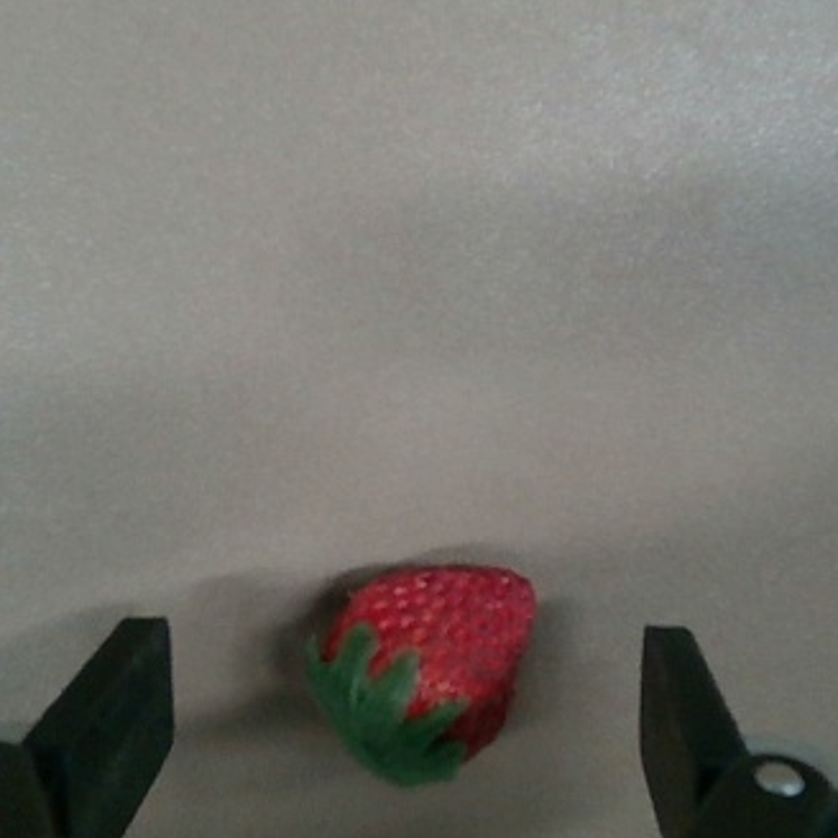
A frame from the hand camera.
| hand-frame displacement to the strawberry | right by 0.2cm, then up by 1.1cm, then back by 1.5cm |
